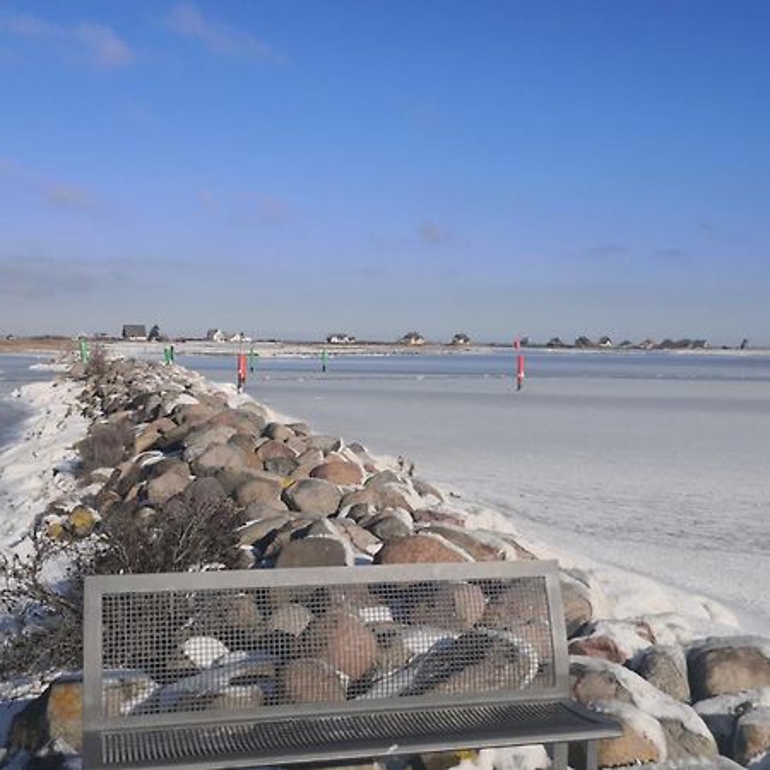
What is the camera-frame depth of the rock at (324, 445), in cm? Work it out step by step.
Edges: (307, 443), (341, 446)
Physical size across the view ≈ 31.4 cm
Size in pixels = √((341 - 307)² + (446 - 443)²) = 34 px
Focal length ≈ 1130 px
Distance from the camera = focal length · physical size / size in pixels = 1130 · 31.4 / 34 = 1043.6 cm
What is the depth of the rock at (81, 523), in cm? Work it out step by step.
Edges: (90, 507), (73, 534)
Physical size across the view ≈ 22.3 cm
Size in pixels = √((90 - 73)² + (534 - 507)²) = 32 px
Distance from the camera = focal length · physical size / size in pixels = 1130 · 22.3 / 32 = 787.5 cm
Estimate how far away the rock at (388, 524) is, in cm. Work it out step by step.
Edges: (368, 527), (413, 527)
Physical size across the view ≈ 28.5 cm
Size in pixels = 413 - 368 = 45 px
Distance from the camera = focal length · physical size / size in pixels = 1130 · 28.5 / 45 = 715.7 cm
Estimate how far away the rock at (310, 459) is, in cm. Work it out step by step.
Edges: (301, 466), (321, 450)
Physical size across the view ≈ 21.0 cm
Size in pixels = √((321 - 301)² + (466 - 450)²) = 26 px
Distance from the camera = focal length · physical size / size in pixels = 1130 · 21.0 / 26 = 912.7 cm
